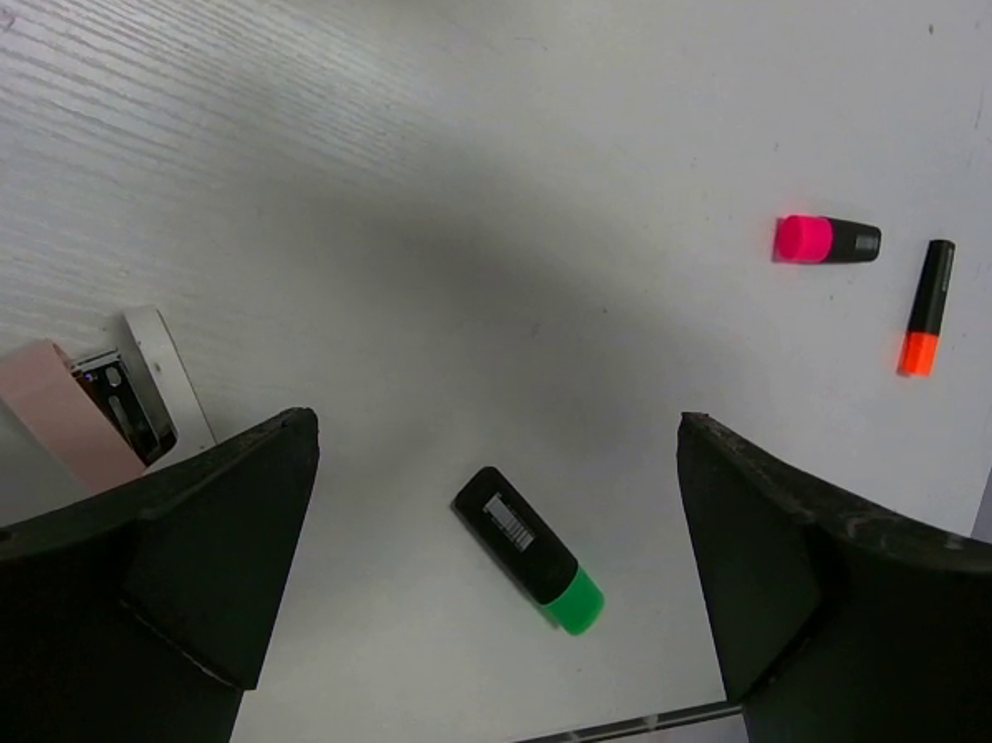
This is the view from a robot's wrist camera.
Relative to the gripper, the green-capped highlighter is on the right.
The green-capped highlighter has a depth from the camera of 28.8 cm.
